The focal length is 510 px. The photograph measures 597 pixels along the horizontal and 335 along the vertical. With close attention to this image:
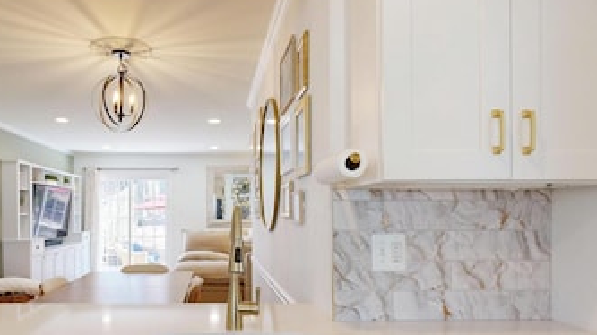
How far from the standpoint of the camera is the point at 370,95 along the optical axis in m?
1.41

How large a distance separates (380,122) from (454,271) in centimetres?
64

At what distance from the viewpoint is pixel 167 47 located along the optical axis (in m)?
3.45

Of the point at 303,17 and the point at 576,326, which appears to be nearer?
the point at 576,326

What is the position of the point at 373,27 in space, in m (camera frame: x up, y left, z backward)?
(0.36, -0.18, -1.40)

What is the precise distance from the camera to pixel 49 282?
3.39 metres

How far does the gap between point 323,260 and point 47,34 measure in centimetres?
241

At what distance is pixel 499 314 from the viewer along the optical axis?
5.58 ft

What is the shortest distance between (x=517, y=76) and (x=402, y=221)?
53cm

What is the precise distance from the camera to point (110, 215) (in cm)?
857

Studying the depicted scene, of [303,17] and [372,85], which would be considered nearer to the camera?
[372,85]

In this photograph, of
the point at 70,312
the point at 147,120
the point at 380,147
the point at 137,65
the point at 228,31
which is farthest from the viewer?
the point at 147,120

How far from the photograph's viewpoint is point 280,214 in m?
2.90

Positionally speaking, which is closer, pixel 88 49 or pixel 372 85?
pixel 372 85

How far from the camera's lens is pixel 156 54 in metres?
3.58

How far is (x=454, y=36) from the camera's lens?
1.38 metres

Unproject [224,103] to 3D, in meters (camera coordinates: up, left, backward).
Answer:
(0.63, 0.75, -5.02)

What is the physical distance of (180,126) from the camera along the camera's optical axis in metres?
6.13

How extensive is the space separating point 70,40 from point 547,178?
2.90 meters

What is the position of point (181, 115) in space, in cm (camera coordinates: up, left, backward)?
(57, 131, -552)

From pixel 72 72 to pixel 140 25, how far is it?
45.9 inches

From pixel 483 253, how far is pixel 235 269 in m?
0.80

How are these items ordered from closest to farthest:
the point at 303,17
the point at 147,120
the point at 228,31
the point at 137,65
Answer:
the point at 303,17
the point at 228,31
the point at 137,65
the point at 147,120
